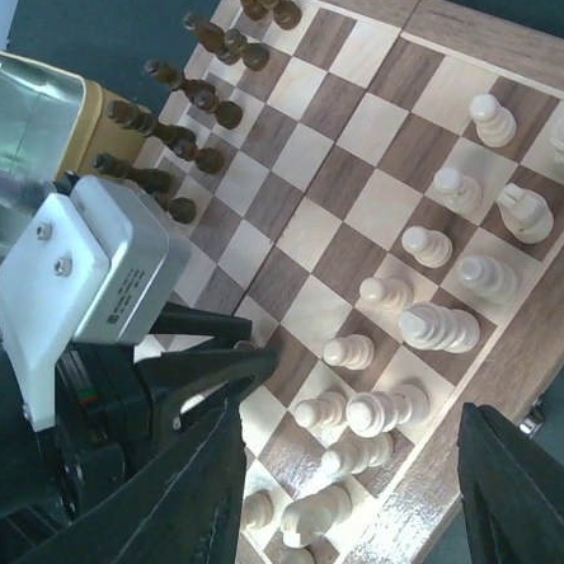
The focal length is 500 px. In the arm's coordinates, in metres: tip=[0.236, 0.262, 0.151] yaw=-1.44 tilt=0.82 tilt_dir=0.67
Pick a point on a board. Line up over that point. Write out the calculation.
Board: at (357, 106)
Where the gripper would land: (493, 402)
Offset right in the image ≈ -0.057 m
Offset up in the image ≈ 0.143 m
Image right, in the arm's axes = (cos(yaw), sin(yaw)) = (cos(-1.44), sin(-1.44)) = (0.130, -0.991)
Image up, in the arm's axes = (-sin(yaw), cos(yaw)) = (0.991, 0.130)
Move = offset right × image right + offset up × image up = -0.057 × (0.130, -0.991) + 0.143 × (0.991, 0.130) = (0.134, 0.075) m
Target = tip + move = (0.236, 0.262) + (0.134, 0.075) = (0.370, 0.337) m
Length of the move = √(0.134² + 0.075²) = 0.154 m
Lined up already (within 0.02 m)? 0.154 ≥ 0.02, so no
